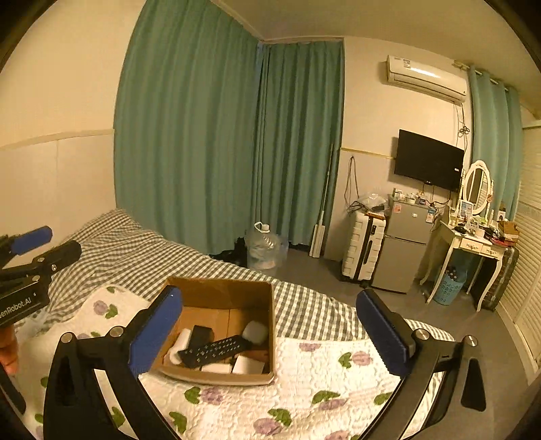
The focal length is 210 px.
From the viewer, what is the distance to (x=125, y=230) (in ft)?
2.52

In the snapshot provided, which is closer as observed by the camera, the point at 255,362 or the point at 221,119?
the point at 255,362

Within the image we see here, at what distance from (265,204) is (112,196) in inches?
67.06

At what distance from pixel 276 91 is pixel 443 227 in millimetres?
2176

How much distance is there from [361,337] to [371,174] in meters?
1.74

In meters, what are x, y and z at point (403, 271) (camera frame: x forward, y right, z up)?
(1.511, 1.149, -0.386)

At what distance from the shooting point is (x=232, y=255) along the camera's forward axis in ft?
6.71

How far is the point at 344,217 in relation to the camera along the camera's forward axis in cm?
200.2

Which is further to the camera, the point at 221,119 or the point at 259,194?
the point at 259,194

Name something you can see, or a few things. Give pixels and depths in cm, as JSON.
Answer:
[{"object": "cardboard box", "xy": [220, 291], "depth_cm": 40.8}]

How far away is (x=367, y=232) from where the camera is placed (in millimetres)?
1534

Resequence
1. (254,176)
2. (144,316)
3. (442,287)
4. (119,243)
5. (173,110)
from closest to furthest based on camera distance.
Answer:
(144,316), (119,243), (173,110), (442,287), (254,176)

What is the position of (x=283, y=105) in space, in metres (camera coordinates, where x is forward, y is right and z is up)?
(1.959, 0.143, 1.304)

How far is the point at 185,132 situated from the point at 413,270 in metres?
2.11

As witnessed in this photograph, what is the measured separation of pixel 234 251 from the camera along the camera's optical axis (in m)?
2.11

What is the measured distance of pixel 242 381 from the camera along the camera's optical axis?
262 mm

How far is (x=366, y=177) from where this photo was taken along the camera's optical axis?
180.4cm

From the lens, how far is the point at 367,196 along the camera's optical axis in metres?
1.69
